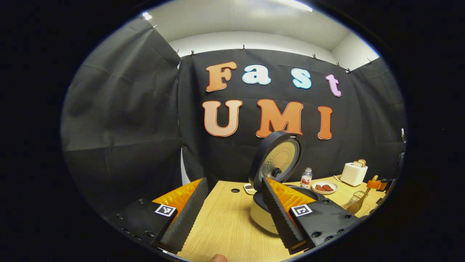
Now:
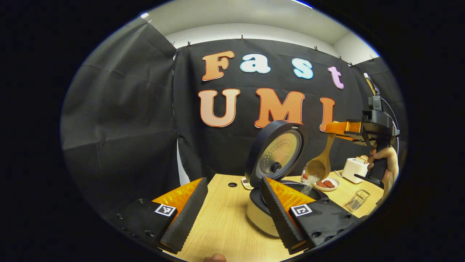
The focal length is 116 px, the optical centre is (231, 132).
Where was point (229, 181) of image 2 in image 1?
[232, 187]
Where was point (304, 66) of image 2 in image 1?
[303, 75]
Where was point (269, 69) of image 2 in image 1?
[269, 80]
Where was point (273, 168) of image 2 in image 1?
[273, 173]
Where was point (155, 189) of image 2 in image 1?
[159, 194]
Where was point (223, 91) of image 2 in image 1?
[227, 102]
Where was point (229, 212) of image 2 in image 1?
[233, 215]
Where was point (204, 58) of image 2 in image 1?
[207, 68]
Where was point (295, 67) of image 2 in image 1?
[294, 78]
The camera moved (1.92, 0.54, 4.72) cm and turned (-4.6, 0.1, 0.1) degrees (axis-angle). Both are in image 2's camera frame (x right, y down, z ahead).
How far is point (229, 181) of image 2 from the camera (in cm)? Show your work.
Same point in image 1: (232, 187)
Lens distortion: too large to triangulate
Estimated depth: about 71.9 cm
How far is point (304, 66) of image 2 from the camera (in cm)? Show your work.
Same point in image 1: (303, 75)
Lens distortion: too large to triangulate
Estimated depth: about 67.0 cm
